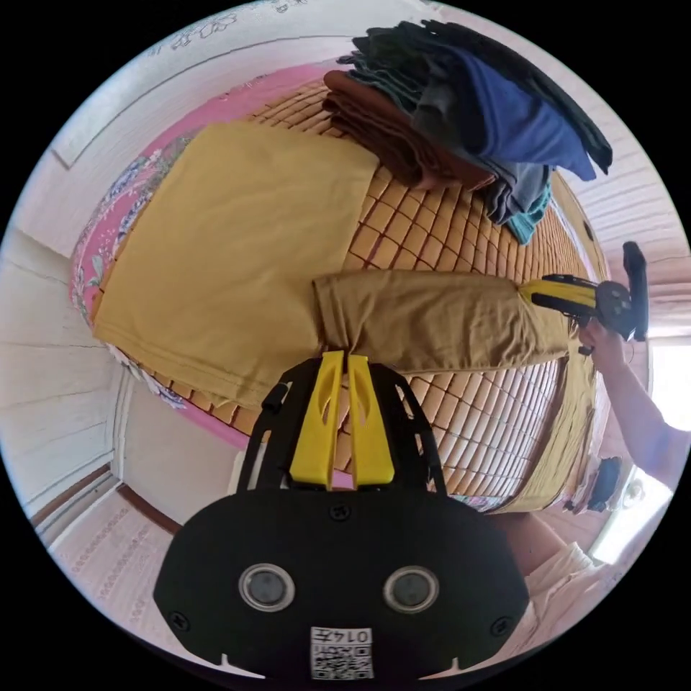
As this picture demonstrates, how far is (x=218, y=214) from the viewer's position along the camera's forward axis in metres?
0.13

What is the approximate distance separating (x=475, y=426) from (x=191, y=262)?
333 millimetres

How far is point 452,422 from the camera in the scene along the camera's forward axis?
0.20 meters

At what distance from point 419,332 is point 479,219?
0.678ft

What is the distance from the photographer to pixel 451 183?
16.8 centimetres

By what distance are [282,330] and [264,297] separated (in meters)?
0.03

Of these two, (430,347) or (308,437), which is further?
(430,347)

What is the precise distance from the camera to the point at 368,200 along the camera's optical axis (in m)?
0.17

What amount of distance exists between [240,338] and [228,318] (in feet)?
0.06

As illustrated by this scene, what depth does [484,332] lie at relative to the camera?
0.19 meters

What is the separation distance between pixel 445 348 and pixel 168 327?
9.68 inches

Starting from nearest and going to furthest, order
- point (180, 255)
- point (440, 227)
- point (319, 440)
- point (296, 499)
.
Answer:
point (296, 499) → point (319, 440) → point (180, 255) → point (440, 227)

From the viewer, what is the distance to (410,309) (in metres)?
0.17

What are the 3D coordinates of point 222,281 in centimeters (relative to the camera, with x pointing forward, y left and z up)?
(13.8, 10.2, 5.7)

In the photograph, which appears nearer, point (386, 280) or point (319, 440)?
point (319, 440)

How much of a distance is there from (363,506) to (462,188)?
355 millimetres

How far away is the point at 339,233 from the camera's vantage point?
0.534 feet

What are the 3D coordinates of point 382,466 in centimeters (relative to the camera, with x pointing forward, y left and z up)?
(6.3, -1.1, -3.9)

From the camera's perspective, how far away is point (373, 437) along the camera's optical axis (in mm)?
73

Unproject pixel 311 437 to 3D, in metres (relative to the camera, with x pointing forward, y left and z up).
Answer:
(0.072, 0.015, -0.032)

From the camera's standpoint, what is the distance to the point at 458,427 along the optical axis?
19.8cm

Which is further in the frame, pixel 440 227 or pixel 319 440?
pixel 440 227

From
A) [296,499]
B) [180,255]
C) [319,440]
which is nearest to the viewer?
[296,499]
